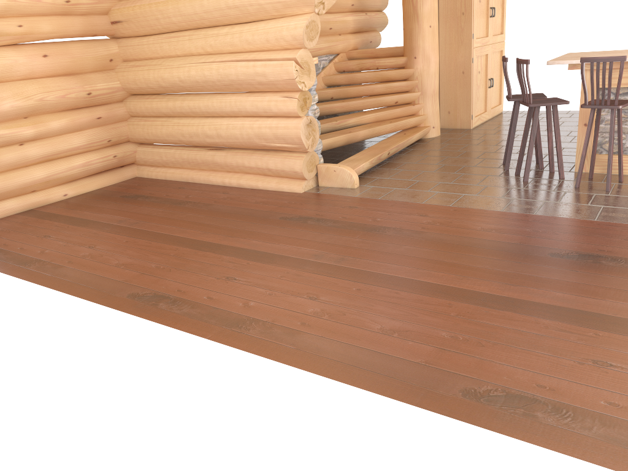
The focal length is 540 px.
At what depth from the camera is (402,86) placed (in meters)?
8.67

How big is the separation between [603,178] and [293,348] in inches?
175

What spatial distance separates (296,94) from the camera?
6.22 m

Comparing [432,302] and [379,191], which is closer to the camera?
[432,302]

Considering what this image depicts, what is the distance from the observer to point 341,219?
5471 mm

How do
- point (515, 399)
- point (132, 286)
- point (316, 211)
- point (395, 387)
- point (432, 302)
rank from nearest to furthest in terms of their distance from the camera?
point (515, 399) < point (395, 387) < point (432, 302) < point (132, 286) < point (316, 211)

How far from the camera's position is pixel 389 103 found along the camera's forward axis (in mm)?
8617

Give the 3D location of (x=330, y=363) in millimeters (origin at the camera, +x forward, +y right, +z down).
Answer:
(3105, 93, 730)

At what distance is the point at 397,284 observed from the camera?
3969 millimetres

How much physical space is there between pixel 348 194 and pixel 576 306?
325 centimetres

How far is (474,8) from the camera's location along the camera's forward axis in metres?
8.73

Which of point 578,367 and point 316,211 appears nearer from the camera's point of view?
point 578,367

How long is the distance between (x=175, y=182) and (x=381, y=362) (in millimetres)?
5305

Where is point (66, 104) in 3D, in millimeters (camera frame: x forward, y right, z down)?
(7109, -3235, -1712)

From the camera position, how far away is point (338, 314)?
363 centimetres

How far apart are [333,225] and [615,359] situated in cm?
289

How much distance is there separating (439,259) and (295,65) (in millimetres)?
2928

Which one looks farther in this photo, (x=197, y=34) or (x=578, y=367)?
(x=197, y=34)

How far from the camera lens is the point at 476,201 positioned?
5.62m

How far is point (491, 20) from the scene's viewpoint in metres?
9.46

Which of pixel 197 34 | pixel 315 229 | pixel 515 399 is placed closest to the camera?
pixel 515 399

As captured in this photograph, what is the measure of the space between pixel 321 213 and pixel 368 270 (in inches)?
61.5

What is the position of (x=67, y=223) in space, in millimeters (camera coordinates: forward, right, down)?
(6199, -2814, -136)
